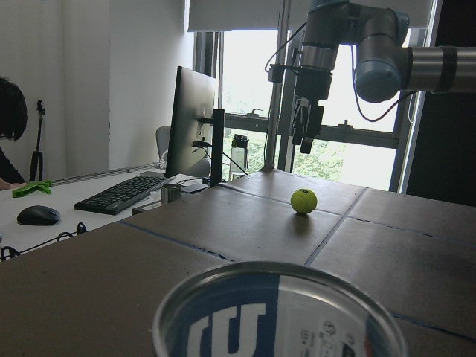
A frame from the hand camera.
In the real world, how wide is the ball?
A. 12 cm
B. 4 cm
C. 21 cm
D. 6 cm
D
How far does the camera sit from the ball?
A. 87 cm
B. 122 cm
A
